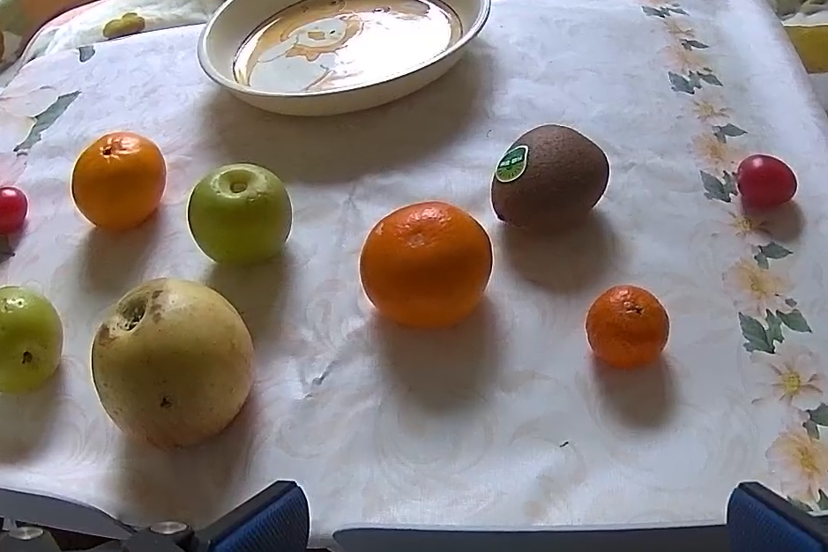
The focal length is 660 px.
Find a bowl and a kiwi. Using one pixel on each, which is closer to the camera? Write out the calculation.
Bowl: pixel (354, 31), depth ≈ 40.5 cm
Kiwi: pixel (549, 178), depth ≈ 29.1 cm
Compare the depths: 29.1 < 40.5
Closer: kiwi
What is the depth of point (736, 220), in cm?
32.6
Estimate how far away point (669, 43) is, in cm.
41.2
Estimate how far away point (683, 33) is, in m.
0.422
